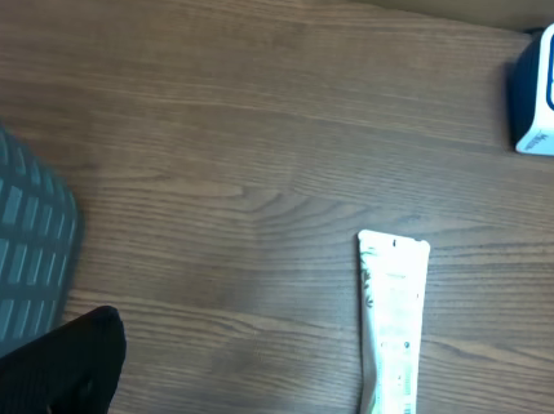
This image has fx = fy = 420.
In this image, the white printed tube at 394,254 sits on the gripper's right.
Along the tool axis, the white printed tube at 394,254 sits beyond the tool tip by 27.6cm.
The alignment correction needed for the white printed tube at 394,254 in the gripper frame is 5.7cm to the right and 17.8cm down.
